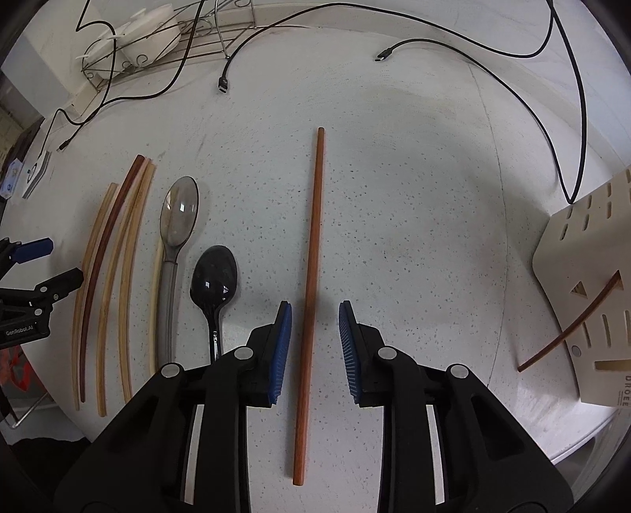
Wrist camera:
**Question:** Estimate depth: the reddish-brown chopstick at x=312, y=276. Use meters. Roughly is fine. Just the number.
**Answer:** 0.14

**Question:** Checking: how far is the speckled countertop at x=414, y=237 from my camera right now, in meters? Roughly is fine. Just the number.
**Answer:** 0.15

**Question:** Find the distance between the point at x=223, y=343 and the camera. Use meters. Roughly is fine. Just the number.
**Answer:** 0.13

**Question:** Looking at this photo, is the point at x=458, y=81 farther from the camera than the point at x=479, y=334?
**Answer:** Yes.

**Question:** Need to know if the point at x=227, y=93 is further from the camera than the point at x=374, y=303.
**Answer:** Yes.

**Question:** Measure the straight-line distance from the reddish-brown chopstick at x=312, y=276 to the speckled countertop at x=414, y=237. Use meters. Roughly is fine. Just the number.
**Answer:** 0.07

**Question:** What is the distance between the camera and the point at x=502, y=163, in meters? Roughly is fine. Just the number.
**Answer:** 0.16

